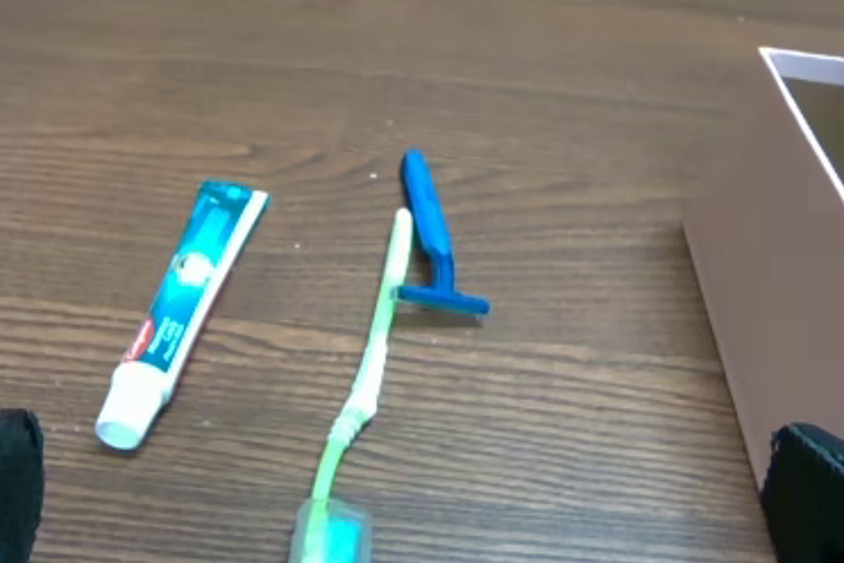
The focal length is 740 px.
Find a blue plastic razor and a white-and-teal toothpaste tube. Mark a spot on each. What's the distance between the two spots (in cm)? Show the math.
Blue plastic razor: at (436, 296), depth ≈ 31.4 cm
White-and-teal toothpaste tube: at (230, 209), depth ≈ 34.1 cm
Gap across the image ≈ 10.1 cm
Depth gap = 34.1 - 31.4 = 2.7 cm
Total distance = √(gap across the image² + depth gap²) = √(10.1² + 2.7²) = 10.5 cm
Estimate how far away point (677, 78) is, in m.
0.512
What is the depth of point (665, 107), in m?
0.479
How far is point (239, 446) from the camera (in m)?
0.263
